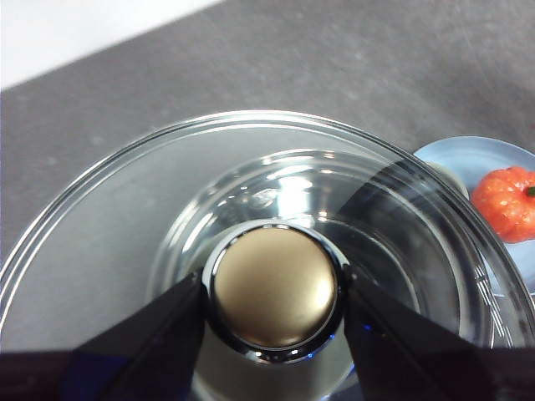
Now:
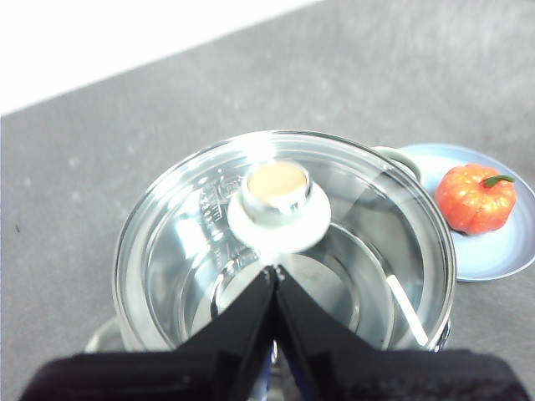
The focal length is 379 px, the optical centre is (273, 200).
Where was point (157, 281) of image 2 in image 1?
hidden
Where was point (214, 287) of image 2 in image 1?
hidden
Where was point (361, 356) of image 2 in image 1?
on the gripper
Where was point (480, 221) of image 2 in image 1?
[518, 233]
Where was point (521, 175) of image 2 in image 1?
out of view
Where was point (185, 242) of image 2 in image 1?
hidden
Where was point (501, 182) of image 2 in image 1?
out of view
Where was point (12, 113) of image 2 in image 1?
[31, 81]
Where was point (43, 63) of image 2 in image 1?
[60, 28]
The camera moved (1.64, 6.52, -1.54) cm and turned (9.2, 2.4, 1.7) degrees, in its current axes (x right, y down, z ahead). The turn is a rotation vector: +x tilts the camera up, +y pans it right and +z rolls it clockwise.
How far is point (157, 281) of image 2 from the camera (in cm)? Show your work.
Match in image 1: hidden, so can't triangulate
Estimated depth ≈ 29.4 cm
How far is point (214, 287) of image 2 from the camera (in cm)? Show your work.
Match in image 1: hidden, so can't triangulate
Estimated depth ≈ 37.6 cm
